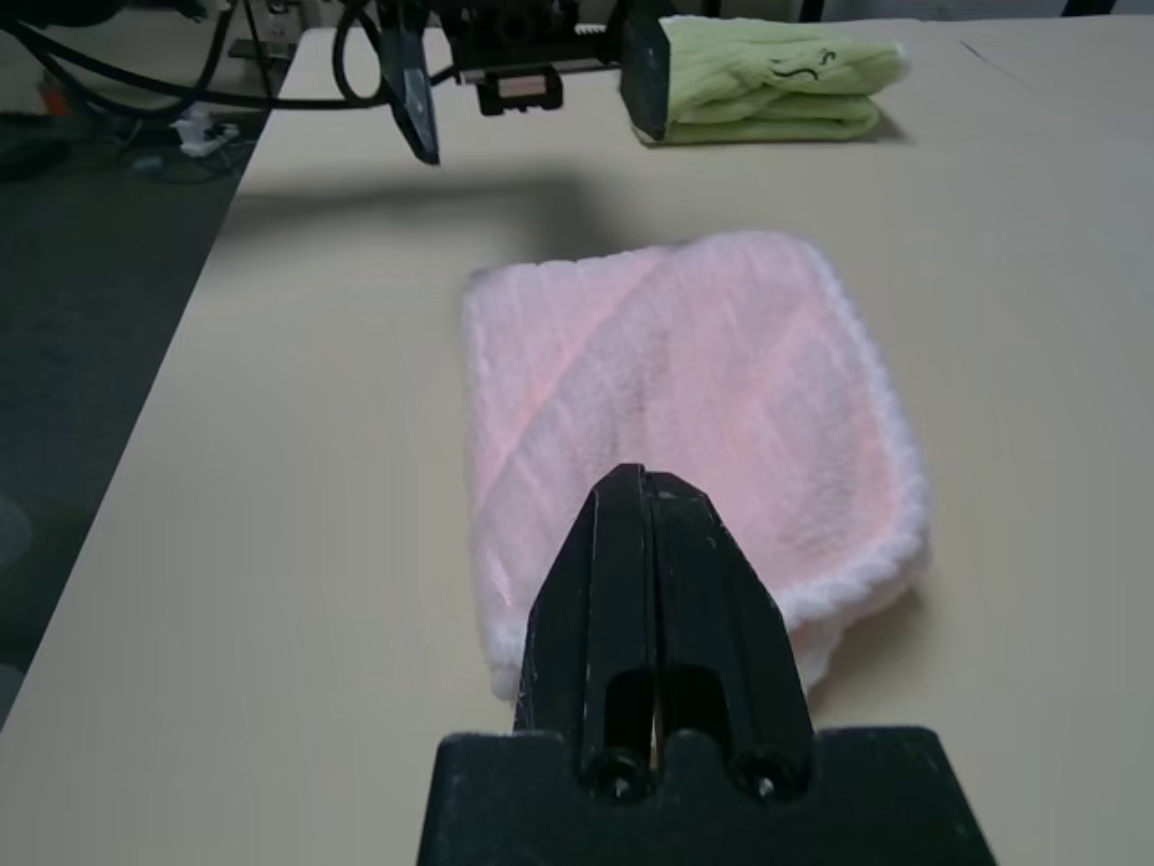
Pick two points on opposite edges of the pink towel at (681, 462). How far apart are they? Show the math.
True size ≈ 13.2 cm
Opposite edges: (472, 471), (916, 453)
Size in the image = √((916 − 472)² + (471 − 453)²) = 444 px
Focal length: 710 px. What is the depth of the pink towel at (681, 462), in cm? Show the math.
Distance from the camera = focal length × true size / size in the image = 710 × 13.2 / 444 = 21.1 cm
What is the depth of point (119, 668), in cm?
18.9
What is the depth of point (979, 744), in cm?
18.5
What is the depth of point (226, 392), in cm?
27.0
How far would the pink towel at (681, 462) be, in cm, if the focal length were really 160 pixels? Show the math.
Distance from the camera = focal length × true size / size in the image = 160 × 13.2 / 444 = 4.8 cm
